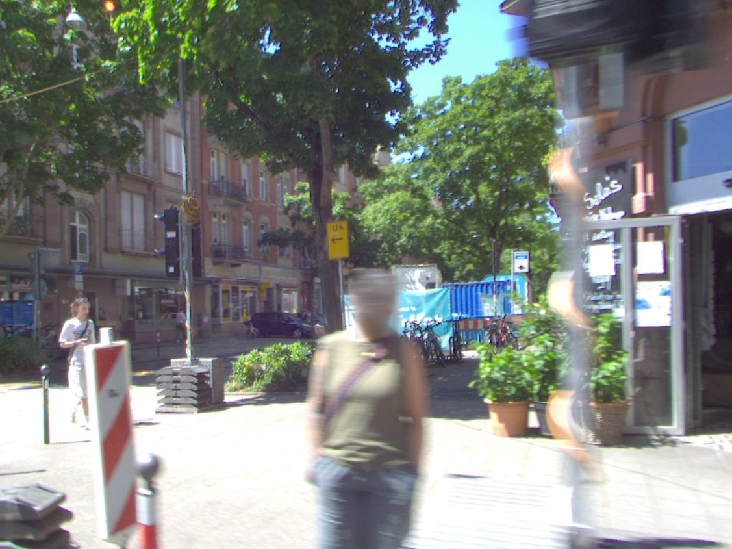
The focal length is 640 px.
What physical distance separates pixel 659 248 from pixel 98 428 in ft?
23.3

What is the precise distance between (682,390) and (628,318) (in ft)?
3.37

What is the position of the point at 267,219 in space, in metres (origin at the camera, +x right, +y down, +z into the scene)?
(-6.74, -3.52, 42.60)

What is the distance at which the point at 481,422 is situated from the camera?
7043mm

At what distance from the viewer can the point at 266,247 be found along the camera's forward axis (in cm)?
3825

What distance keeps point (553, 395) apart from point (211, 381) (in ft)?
18.7

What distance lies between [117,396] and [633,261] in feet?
17.1

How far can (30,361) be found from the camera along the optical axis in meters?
16.5

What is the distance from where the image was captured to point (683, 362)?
7093 mm

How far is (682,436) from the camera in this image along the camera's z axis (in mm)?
6600

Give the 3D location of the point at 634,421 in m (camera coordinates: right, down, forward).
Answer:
(2.65, 1.43, 6.73)

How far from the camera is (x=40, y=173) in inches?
788

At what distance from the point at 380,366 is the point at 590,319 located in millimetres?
4126

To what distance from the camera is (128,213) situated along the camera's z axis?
2936cm

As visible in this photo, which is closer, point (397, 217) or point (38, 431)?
point (38, 431)

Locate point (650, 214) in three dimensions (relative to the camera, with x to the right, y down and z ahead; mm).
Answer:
(2837, -575, 6943)

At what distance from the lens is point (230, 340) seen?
106ft

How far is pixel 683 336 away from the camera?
7.07 m

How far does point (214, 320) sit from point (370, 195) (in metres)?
19.7

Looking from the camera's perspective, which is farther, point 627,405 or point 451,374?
point 451,374

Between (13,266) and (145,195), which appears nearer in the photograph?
(13,266)

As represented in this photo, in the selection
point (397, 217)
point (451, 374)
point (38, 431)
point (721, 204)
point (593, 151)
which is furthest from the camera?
point (397, 217)

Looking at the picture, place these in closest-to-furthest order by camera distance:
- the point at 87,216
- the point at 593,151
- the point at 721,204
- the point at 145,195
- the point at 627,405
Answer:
the point at 721,204, the point at 627,405, the point at 593,151, the point at 87,216, the point at 145,195
